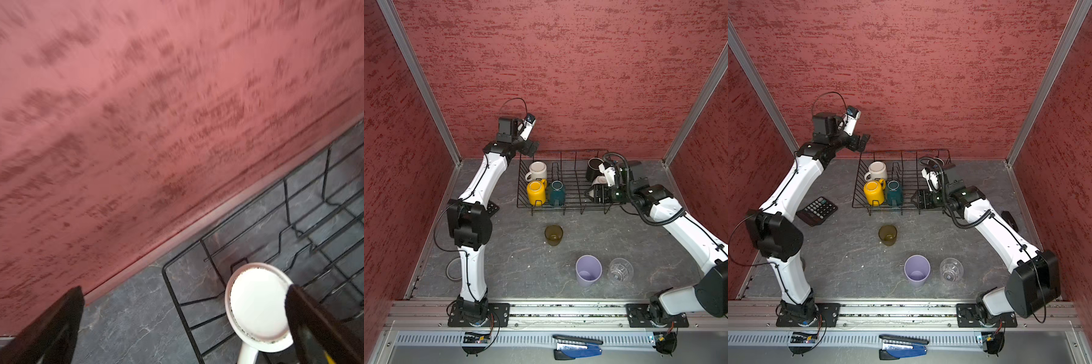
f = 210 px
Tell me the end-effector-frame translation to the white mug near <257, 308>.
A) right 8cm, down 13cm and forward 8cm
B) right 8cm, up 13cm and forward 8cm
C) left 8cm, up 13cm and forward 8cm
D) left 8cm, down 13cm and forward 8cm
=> A
